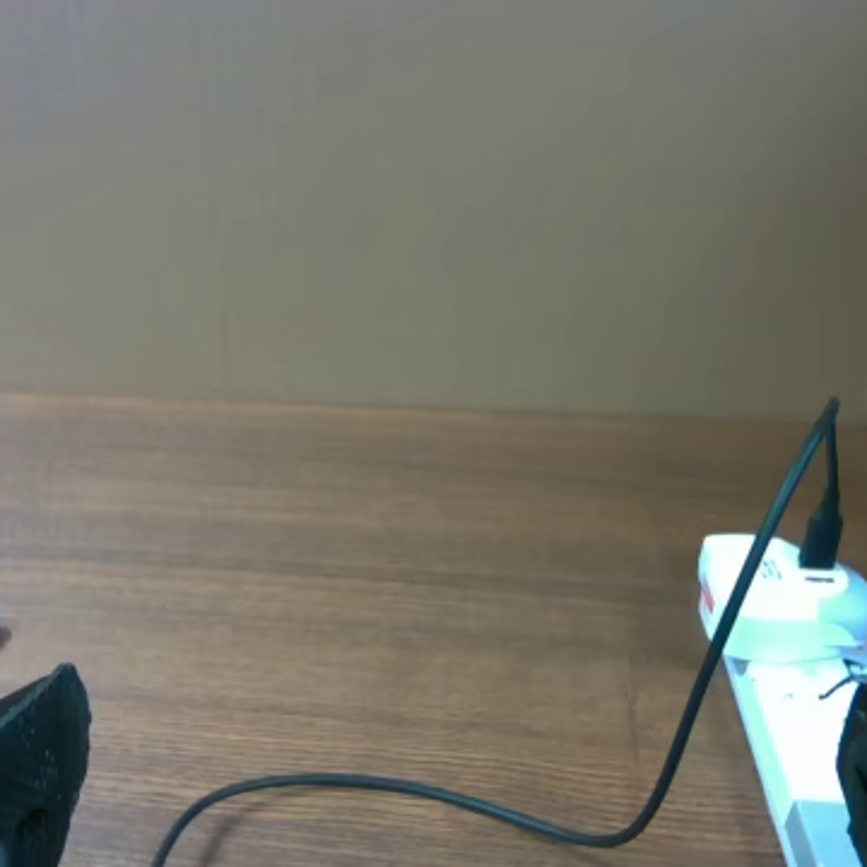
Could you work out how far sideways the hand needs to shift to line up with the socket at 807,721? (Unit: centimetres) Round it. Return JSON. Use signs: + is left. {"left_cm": -13}
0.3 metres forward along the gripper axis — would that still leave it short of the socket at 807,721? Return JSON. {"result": false}
